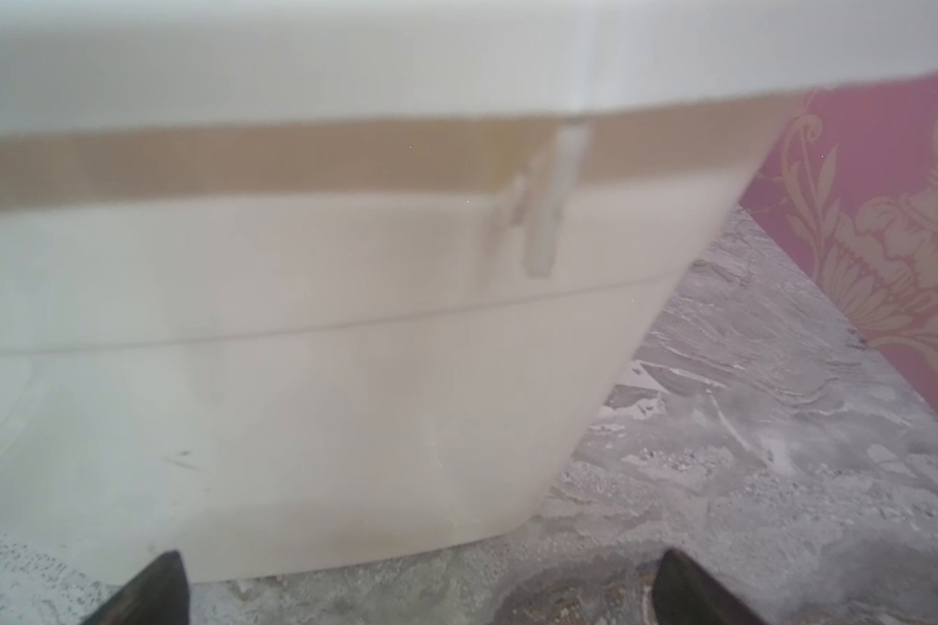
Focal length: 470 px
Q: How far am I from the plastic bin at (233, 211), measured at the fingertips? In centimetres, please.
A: It's 7.7cm.
